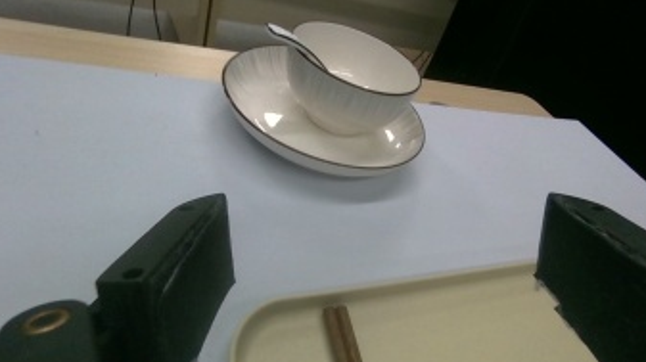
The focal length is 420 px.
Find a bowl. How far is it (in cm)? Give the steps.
Location: (355, 94)
Edge pixels: (288, 57), (408, 108)
Size in the image = √((408 − 288)² + (108 − 57)²) = 130 px
Actual size ≈ 10.2 cm
Distance from the camera = focal length × actual size ÷ size in the image = 420 × 10.2 ÷ 130 = 33.0 cm
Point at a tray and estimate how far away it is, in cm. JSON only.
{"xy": [476, 355], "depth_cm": 25.1}
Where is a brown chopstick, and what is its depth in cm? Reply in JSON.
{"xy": [338, 318], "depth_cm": 23.1}
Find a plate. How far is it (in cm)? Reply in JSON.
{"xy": [370, 154], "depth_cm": 35.9}
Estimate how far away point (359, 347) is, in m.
0.227
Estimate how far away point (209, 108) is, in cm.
34.0
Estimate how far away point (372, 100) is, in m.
0.310
